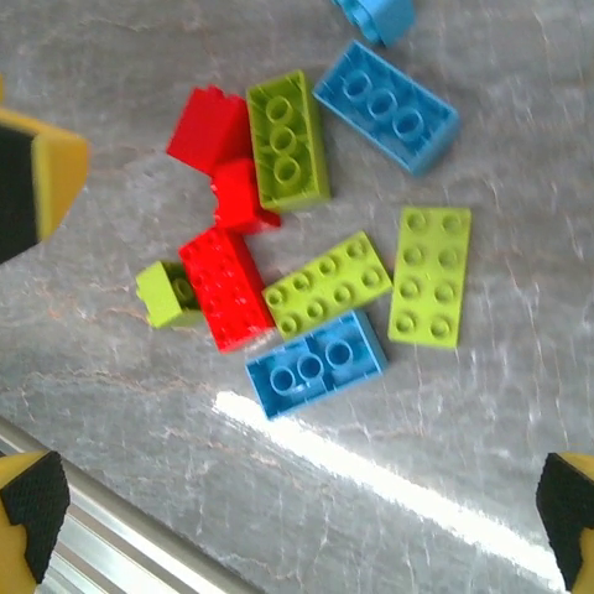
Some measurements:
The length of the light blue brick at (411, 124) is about 6.7 centimeters.
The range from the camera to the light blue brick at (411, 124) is 22.1 centimeters.
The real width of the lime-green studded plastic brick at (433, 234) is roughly 3.2 centimeters.
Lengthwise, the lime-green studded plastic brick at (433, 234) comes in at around 6.3 centimeters.
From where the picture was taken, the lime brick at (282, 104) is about 24.6 centimeters away.
